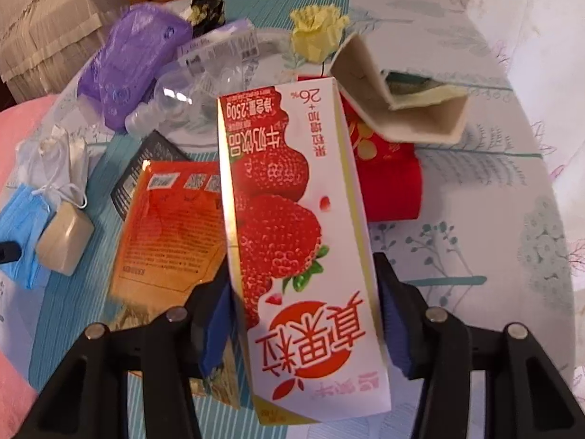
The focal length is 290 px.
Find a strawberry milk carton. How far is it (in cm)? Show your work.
Pixel: (300, 236)
Edge pixels: (229, 264), (368, 243)
Size in the image = √((368 - 229)² + (264 - 243)²) = 141 px
Actual size ≈ 4.9 cm
Distance = focal length · actual size / size in the image = 290 · 4.9 / 141 = 10.1 cm
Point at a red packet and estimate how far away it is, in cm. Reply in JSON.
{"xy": [389, 179], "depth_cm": 15.8}
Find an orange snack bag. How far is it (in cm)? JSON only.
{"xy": [172, 222], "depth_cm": 16.4}
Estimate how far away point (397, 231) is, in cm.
17.2
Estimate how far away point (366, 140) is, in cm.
18.1
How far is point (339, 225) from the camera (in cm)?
9.7
